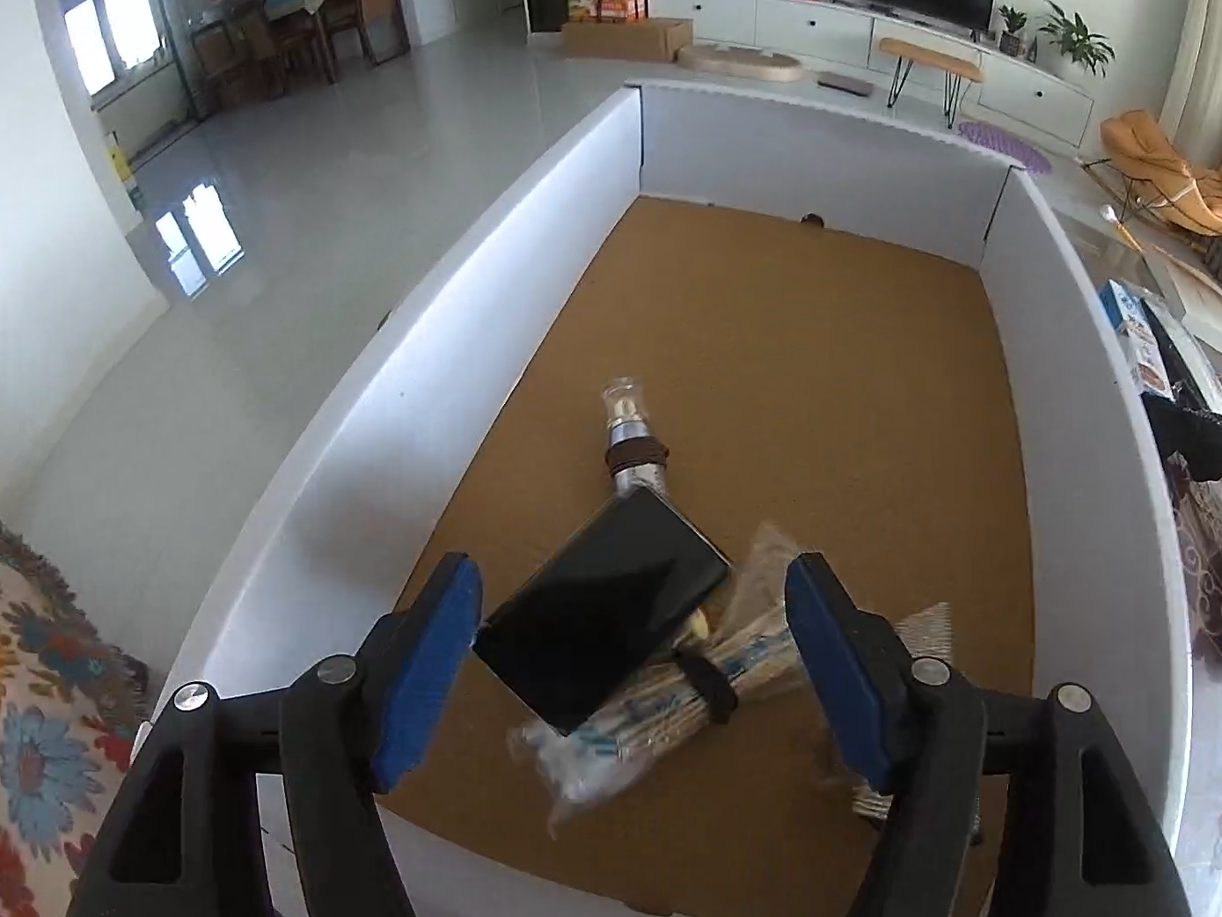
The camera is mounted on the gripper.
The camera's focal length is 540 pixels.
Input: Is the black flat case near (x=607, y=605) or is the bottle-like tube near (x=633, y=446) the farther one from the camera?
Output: I think the bottle-like tube.
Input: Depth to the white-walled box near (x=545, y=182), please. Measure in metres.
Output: About 0.265 metres from the camera.
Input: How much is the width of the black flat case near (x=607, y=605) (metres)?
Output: About 0.039 metres, judging by the image.
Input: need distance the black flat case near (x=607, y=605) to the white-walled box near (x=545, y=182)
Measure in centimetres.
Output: The distance is about 21.9 centimetres.
